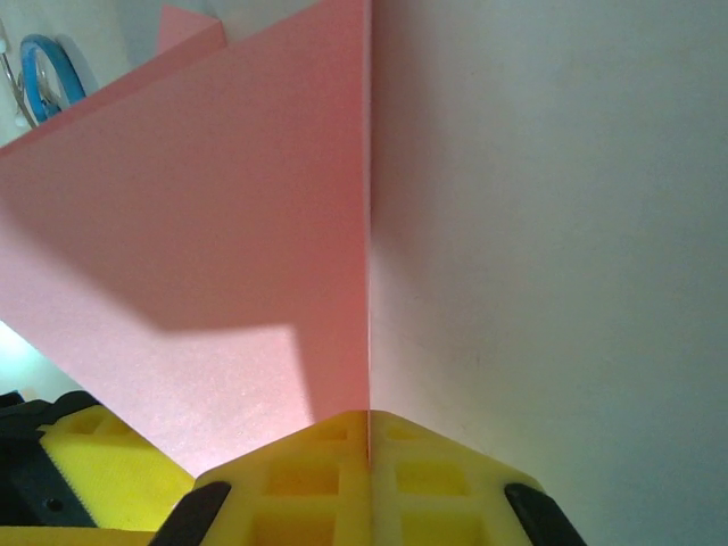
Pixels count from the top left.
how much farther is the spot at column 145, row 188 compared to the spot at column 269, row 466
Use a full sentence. The camera's distance to the spot at column 145, row 188 is greater than its distance to the spot at column 269, row 466 by 2.8 cm.
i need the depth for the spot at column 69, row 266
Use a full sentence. The spot at column 69, row 266 has a depth from the camera of 10.5 cm.
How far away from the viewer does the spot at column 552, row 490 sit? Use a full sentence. The spot at column 552, row 490 appears at a camera distance of 7.8 cm.
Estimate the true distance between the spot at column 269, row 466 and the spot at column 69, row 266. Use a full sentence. The 3D distance between the spot at column 269, row 466 and the spot at column 69, row 266 comes to 7.3 cm.
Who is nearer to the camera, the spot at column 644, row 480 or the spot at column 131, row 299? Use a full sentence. The nearer to the camera, of the spot at column 644, row 480 and the spot at column 131, row 299, is the spot at column 644, row 480.
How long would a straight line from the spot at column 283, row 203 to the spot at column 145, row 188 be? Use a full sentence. The straight-line distance between the spot at column 283, row 203 and the spot at column 145, row 188 is 3.0 cm.
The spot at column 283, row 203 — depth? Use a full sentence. From the lens, the spot at column 283, row 203 is about 9.8 cm away.
